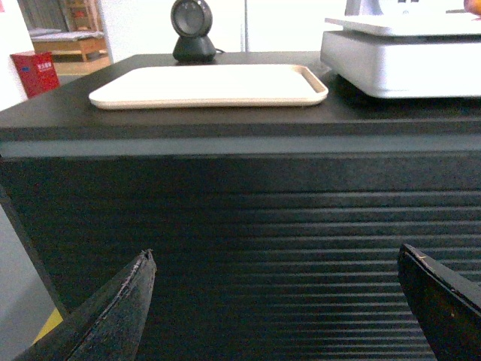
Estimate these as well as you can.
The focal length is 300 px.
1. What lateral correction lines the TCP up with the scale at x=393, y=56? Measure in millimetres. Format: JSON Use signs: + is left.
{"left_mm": -145}
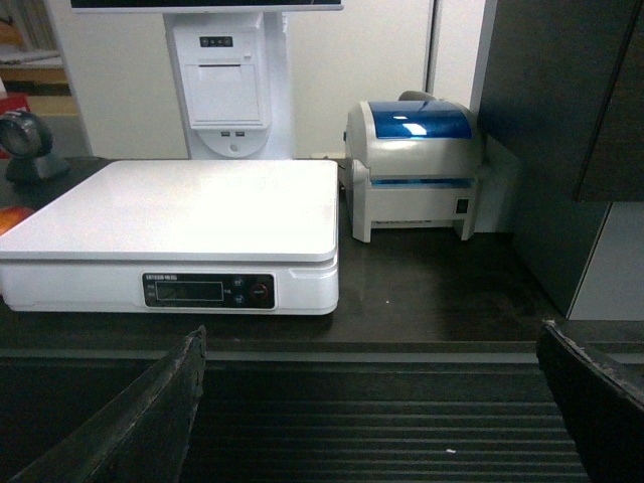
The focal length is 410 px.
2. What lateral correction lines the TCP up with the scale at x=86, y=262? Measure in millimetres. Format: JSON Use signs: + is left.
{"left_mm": 253}
